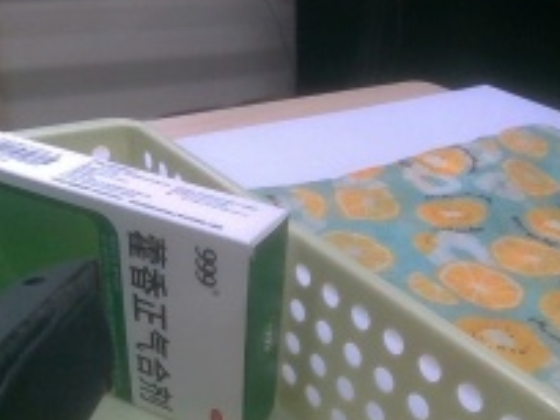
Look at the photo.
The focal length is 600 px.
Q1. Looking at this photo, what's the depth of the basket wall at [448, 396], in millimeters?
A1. 171 mm.

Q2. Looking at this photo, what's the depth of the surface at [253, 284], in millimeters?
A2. 193 mm.

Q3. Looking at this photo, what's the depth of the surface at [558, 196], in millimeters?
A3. 447 mm.

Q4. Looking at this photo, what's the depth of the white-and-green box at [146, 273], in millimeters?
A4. 208 mm.

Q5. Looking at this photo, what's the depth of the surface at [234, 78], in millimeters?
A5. 1864 mm.

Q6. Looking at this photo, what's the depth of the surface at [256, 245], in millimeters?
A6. 187 mm.

